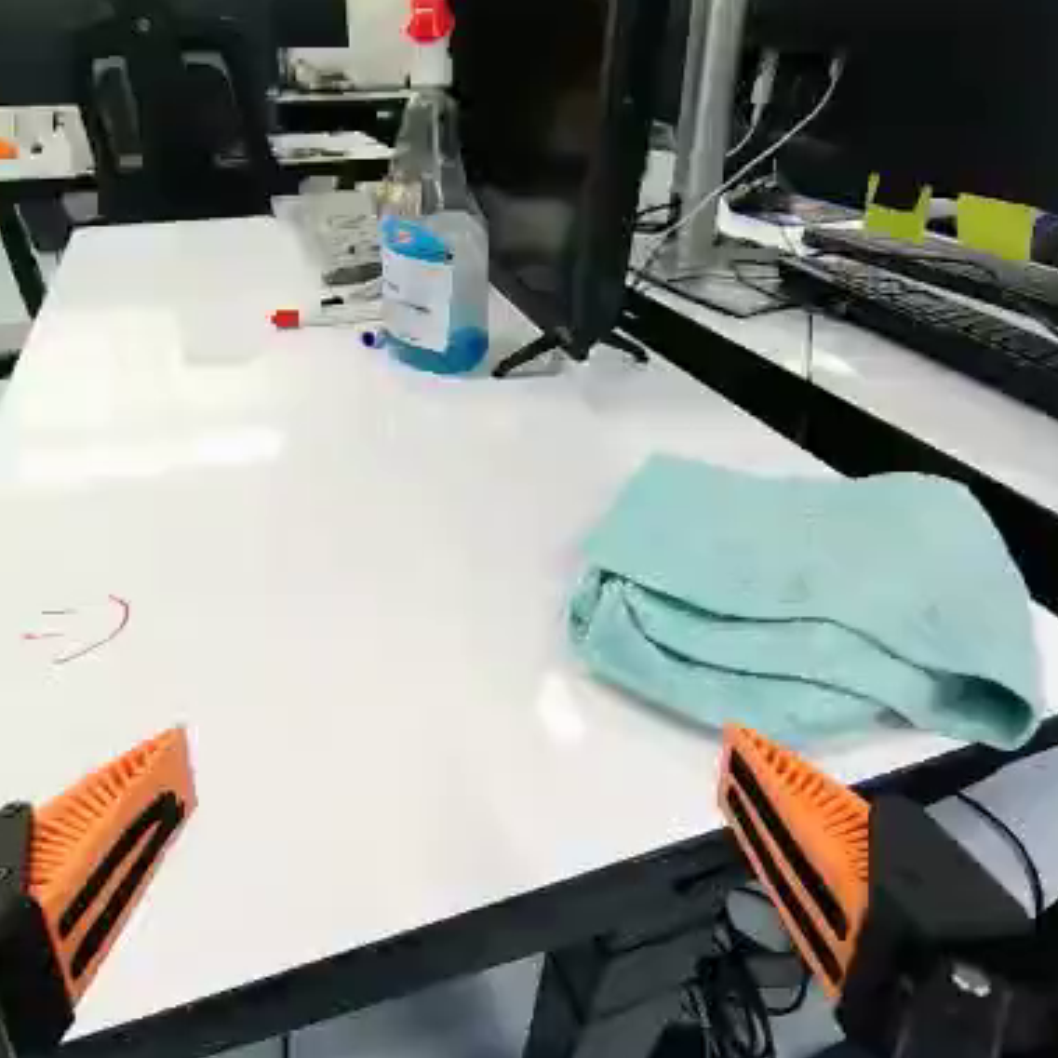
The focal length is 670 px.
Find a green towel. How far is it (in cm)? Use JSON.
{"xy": [813, 587], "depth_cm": 33.0}
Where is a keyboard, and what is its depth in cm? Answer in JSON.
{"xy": [995, 339], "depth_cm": 59.2}
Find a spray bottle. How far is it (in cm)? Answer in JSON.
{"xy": [436, 280], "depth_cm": 56.8}
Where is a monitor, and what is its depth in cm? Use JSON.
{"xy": [540, 99], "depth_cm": 50.8}
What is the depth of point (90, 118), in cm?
132.0
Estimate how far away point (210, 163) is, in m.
1.423
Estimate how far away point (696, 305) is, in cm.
75.2
